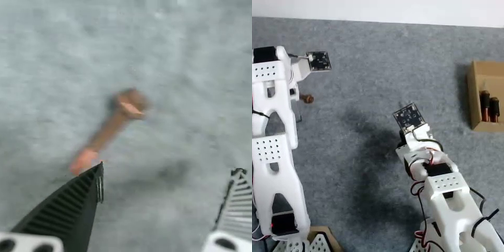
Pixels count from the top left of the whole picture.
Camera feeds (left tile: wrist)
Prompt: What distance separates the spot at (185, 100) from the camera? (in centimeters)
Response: 14.1 centimeters

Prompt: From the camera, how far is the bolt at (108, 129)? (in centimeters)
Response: 15.5 centimeters

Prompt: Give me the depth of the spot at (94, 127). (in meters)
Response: 0.160 meters

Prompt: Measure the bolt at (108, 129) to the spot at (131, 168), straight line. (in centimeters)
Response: 3.3 centimeters

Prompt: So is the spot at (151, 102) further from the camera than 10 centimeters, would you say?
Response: yes

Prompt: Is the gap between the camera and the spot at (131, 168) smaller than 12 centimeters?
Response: no

